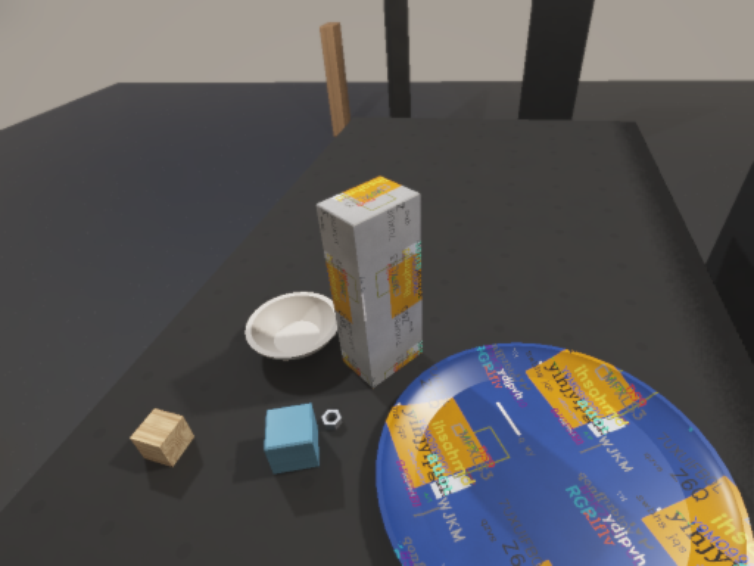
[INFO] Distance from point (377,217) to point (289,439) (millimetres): 155
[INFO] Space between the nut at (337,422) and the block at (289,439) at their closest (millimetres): 5
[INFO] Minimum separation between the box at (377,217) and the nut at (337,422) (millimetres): 35
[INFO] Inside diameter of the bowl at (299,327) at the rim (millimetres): 74
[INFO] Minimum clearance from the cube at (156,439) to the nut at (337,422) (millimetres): 97
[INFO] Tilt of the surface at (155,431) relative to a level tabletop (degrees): 0
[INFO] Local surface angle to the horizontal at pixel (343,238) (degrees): 90
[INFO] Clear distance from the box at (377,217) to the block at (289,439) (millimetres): 54
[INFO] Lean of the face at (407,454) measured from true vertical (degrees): 65
